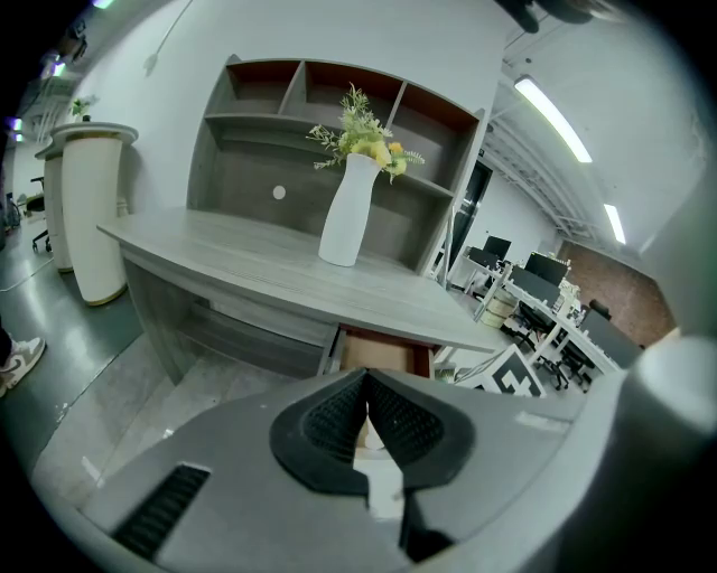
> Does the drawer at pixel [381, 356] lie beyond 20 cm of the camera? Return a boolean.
True
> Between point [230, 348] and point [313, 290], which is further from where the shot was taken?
Point [230, 348]
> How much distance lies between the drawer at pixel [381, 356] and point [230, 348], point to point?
58.4 cm
